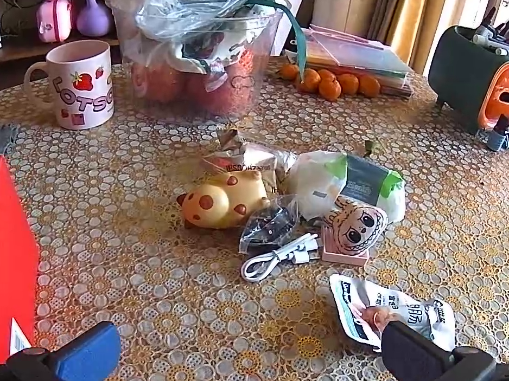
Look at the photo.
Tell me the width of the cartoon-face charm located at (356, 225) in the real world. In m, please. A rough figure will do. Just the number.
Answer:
0.05
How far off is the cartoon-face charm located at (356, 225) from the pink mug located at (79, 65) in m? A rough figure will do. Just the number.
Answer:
0.34
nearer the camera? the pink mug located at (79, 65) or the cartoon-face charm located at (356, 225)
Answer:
cartoon-face charm
